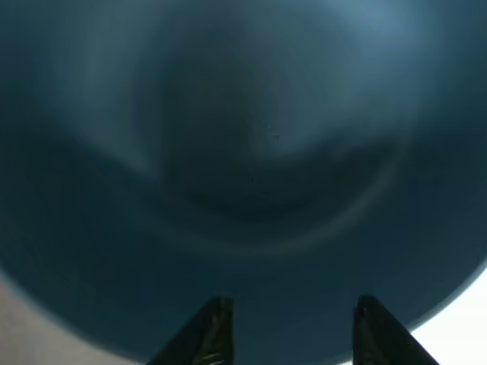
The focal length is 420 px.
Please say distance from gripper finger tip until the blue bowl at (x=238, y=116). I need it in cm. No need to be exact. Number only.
9
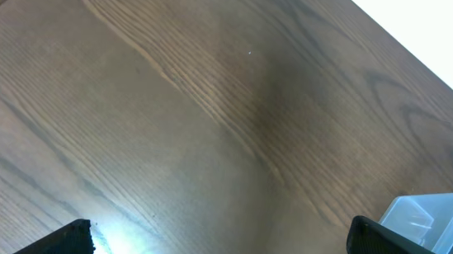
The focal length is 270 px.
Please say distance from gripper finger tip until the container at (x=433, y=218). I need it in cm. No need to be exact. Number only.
41
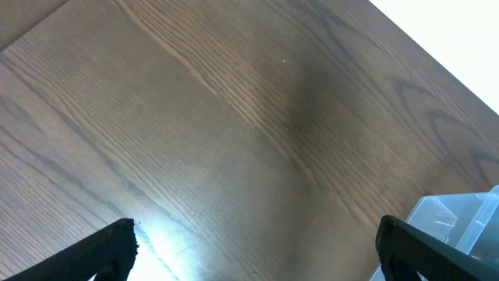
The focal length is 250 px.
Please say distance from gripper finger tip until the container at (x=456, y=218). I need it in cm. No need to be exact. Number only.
41
